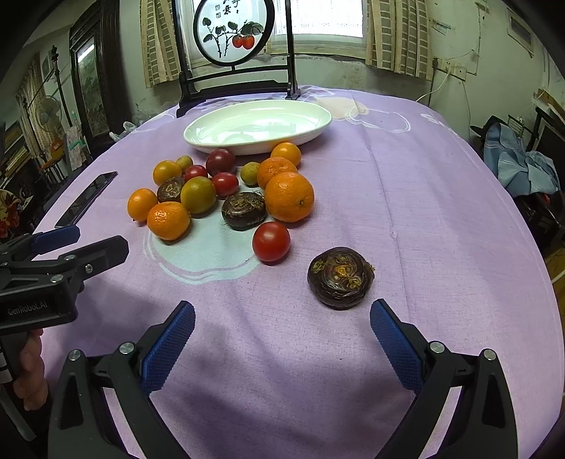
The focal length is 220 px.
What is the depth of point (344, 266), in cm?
14.1
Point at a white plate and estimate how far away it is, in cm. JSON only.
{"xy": [246, 128], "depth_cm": 36.4}
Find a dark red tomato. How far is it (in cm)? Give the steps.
Pixel: (271, 238)
Opposite edges: (271, 221), (271, 261)
Size in pixels = 261 - 221 = 40 px
Physical size ≈ 3.1 cm
Distance from the camera = focal length × physical size / size in pixels = 220 × 3.1 / 40 = 17.1 cm
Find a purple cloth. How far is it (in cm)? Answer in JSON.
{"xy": [275, 373], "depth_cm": 11.7}
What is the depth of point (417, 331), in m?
0.075
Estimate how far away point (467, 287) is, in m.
0.138
